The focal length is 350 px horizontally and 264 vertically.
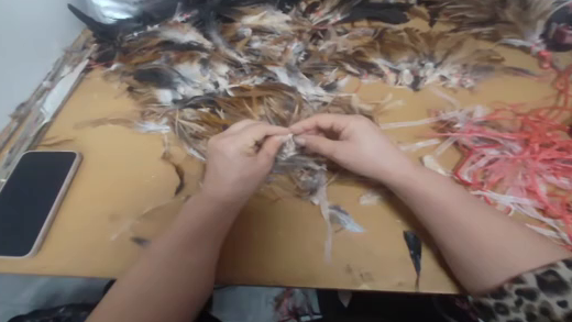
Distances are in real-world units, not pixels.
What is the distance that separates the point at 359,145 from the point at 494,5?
0.410m

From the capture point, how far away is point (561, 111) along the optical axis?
1.514 ft

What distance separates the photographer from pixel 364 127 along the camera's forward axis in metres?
0.337

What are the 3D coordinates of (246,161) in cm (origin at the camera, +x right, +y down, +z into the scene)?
(-3.8, -0.1, 32.1)

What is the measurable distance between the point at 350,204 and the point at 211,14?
0.399 meters

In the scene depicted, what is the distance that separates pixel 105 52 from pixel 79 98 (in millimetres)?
127

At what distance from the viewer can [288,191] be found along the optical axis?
15.68 inches

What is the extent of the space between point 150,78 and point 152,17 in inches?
8.33

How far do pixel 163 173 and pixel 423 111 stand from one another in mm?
349

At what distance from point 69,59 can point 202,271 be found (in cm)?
51.5

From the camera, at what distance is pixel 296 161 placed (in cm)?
40.0

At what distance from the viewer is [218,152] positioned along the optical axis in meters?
0.324

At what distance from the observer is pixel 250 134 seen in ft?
1.072

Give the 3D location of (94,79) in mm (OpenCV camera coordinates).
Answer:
(-311, -176, 512)

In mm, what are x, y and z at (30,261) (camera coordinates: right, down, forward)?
(-266, 137, 355)

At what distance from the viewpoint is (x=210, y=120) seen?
43.5cm

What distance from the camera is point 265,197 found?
0.395 meters

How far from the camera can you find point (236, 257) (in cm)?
36.8
